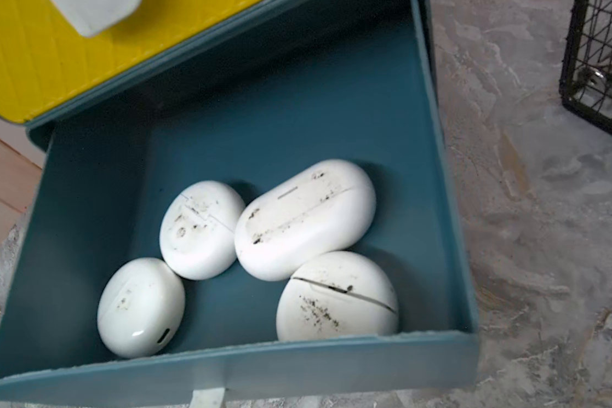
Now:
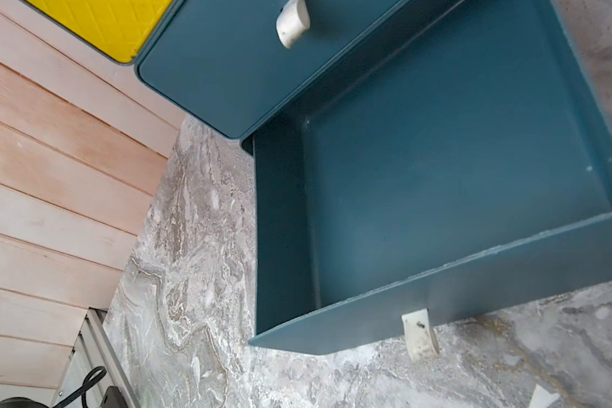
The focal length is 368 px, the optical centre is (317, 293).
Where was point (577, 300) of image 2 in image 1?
out of view
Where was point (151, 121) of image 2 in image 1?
hidden
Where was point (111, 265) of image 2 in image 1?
out of view
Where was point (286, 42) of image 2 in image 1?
moved
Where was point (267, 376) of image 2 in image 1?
out of view
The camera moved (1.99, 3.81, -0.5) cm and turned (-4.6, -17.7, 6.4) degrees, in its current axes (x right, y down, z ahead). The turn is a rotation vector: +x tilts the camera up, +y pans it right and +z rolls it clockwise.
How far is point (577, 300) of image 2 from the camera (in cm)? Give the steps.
In image 1: out of view, so can't triangulate
Estimated depth ~ 17.1 cm
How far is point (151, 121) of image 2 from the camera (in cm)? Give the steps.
In image 1: hidden, so can't triangulate
Estimated depth ~ 59.8 cm
